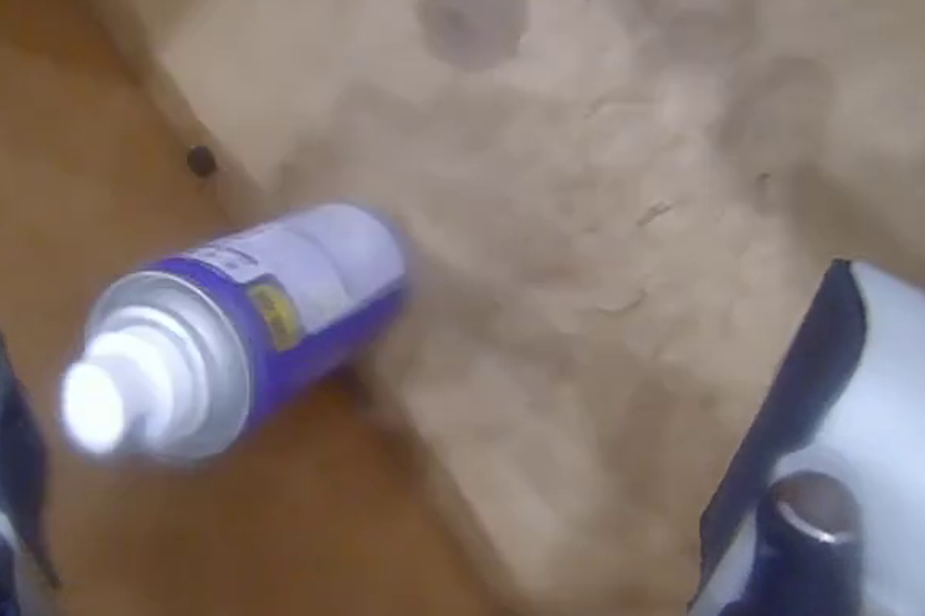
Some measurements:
[request] Determine the physical width of the purple-and-white spray can at column 258, row 336.
[reply] Roughly 4.3 cm
[request] what depth is the purple-and-white spray can at column 258, row 336 at
[reply] Roughly 16.8 cm
